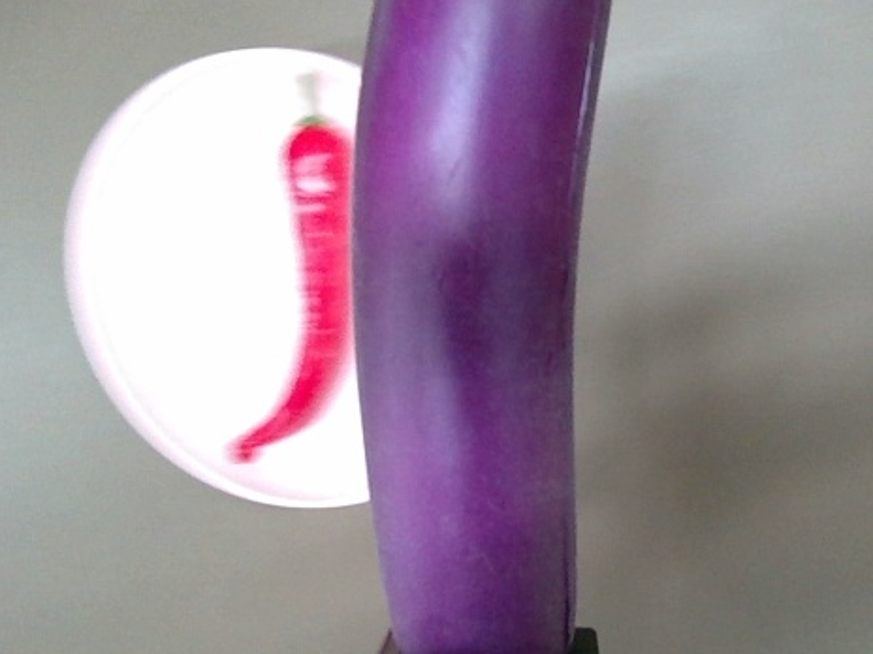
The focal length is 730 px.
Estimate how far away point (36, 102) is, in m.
0.335
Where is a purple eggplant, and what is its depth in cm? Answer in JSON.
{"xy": [475, 309], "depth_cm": 10.0}
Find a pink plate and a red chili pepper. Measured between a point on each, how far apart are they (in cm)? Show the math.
Pink plate: pixel (175, 271), depth: about 33.3 cm
Red chili pepper: pixel (317, 292), depth: about 31.2 cm
Gap in the image plane: about 7.2 cm
Depth gap = 33.3 - 31.2 = 2.1 cm
Distance = sqrt(gap in the image plane^2 + depth gap^2) = sqrt(7.2^2 + 2.1^2) = 7.5 cm
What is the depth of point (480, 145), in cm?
9.3
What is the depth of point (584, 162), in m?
0.102
